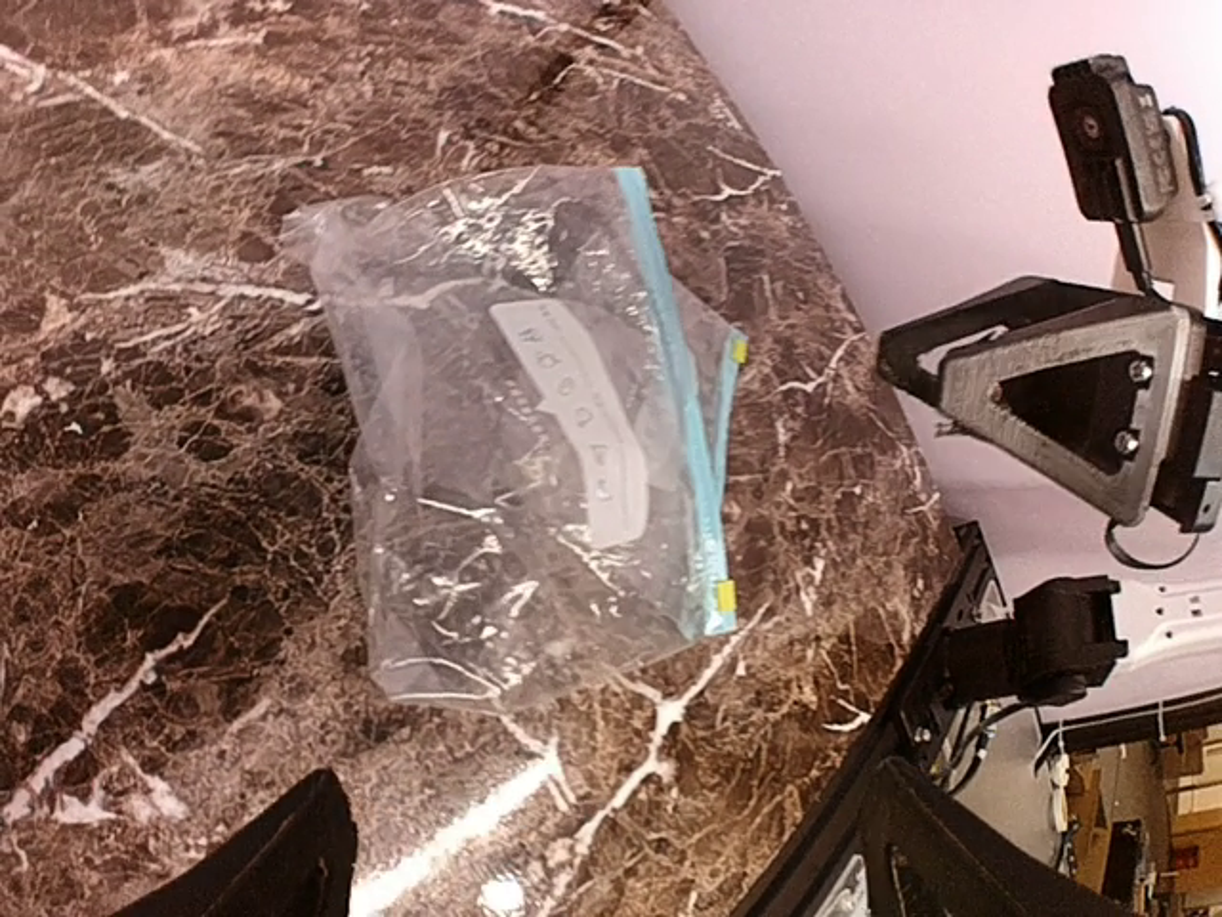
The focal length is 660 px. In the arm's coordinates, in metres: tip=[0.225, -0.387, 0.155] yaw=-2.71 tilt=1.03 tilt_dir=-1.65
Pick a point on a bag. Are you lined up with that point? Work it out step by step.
Bag: pixel (545, 415)
Spot straight below the gripper: (342, 762)
Gap right in the image ≈ 0.047 m
Gap up in the image ≈ 0.124 m
Image right, in the arm's axes = (cos(yaw), sin(yaw)) = (cos(-2.71), sin(-2.71)) = (-0.908, -0.418)
Image up, in the arm's axes = (-sin(yaw), cos(yaw)) = (0.418, -0.908)
Move = gap right × image right + gap up × image up = 0.047 × (-0.908, -0.418) + 0.124 × (0.418, -0.908) = (0.009, -0.132) m
New position = tip + move = (0.225, -0.387) + (0.009, -0.132) = (0.234, -0.519) m
Length of the move = √(0.009² + (-0.132)²) = 0.132 m
Lined up (within 0.02 m)? 0.132 ≥ 0.02, so no
